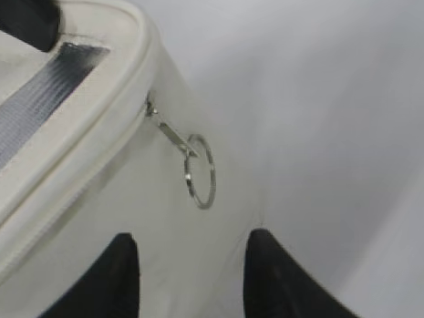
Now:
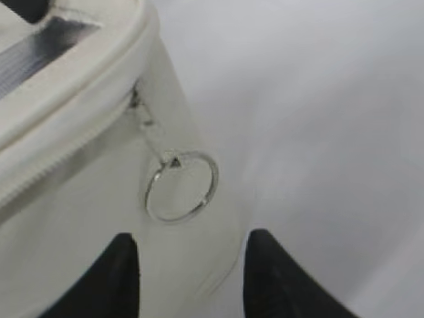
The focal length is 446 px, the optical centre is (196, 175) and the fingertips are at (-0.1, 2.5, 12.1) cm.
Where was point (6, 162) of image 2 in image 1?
[53, 184]
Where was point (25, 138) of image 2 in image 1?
[64, 162]
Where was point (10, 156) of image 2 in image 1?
[55, 179]
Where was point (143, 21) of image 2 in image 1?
[147, 41]
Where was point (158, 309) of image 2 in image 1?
[200, 284]
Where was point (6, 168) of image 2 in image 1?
[54, 188]
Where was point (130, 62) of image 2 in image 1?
[141, 79]
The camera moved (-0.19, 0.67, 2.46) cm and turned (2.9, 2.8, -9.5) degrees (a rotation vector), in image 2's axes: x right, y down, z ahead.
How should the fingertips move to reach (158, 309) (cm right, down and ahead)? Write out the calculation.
In image 1: (200, 284)
Lens distortion: small
Without the rotation = (200, 284) rotated by (-2.9, -2.8, 9.5) degrees = (158, 306)
Disparity in y = 306 − 309 = -3 px, too small to triangulate
Depth ≈ 18.5 cm
Right of the camera = (x − centre x) × depth ÷ focal length = (158 − 196) × 18.5 ÷ 446 = -1.6 cm
Down from the camera = (y − centre y) × depth ÷ focal length = (309 − 175) × 18.5 ÷ 446 = 5.6 cm
From the fingertips = (right, down, depth) − fingertips = (-1.6, 5.6, 18.5) − (-0.1, 2.5, 12.1) = (-1.5, 3.1, 6.4) cm
Between the fingers? no
